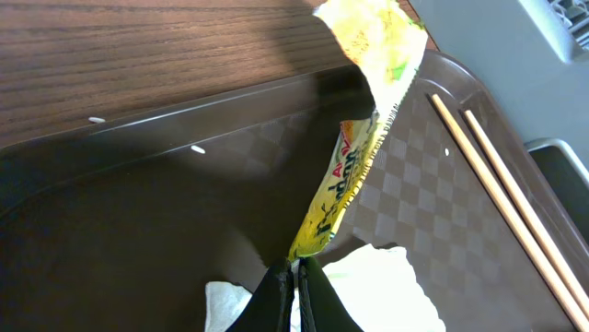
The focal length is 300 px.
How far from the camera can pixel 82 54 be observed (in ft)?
0.452

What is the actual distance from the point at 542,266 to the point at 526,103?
0.347 ft

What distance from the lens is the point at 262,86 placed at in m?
0.146

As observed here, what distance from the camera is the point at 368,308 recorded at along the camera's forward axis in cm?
13.4

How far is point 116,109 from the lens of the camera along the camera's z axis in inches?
5.30

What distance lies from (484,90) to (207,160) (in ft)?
0.640

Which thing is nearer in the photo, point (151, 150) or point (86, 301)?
point (86, 301)

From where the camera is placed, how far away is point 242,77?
16.4 cm

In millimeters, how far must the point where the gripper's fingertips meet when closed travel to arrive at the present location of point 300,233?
37

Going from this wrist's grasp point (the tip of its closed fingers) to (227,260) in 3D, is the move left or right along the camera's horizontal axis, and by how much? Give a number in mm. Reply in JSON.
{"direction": "left", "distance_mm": 28}

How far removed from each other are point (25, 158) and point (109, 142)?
0.026m

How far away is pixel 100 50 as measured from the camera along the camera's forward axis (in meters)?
0.142

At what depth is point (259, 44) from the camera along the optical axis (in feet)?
0.578

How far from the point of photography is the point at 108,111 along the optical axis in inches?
5.24

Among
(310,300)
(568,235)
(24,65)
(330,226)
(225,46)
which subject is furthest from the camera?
(568,235)

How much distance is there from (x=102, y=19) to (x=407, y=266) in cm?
19.6

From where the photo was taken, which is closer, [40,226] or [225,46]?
[40,226]

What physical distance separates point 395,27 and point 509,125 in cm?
13.7

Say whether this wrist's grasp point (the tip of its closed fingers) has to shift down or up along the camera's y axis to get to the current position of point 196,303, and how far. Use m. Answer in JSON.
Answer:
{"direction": "down", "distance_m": 0.020}

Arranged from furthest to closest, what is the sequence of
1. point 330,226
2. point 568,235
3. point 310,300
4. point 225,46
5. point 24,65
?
point 568,235
point 225,46
point 24,65
point 330,226
point 310,300

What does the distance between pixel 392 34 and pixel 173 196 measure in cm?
11.5

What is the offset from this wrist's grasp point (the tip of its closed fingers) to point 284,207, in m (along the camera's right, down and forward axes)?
(-0.005, -0.014, 0.049)

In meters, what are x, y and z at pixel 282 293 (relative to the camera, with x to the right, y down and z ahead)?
(-0.003, 0.029, 0.068)

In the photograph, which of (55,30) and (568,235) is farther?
(568,235)

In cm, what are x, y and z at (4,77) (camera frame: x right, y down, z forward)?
(-12.2, -3.7, 12.3)

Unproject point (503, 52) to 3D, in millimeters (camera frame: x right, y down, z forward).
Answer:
(141, -78, 202)

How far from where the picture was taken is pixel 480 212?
187 millimetres
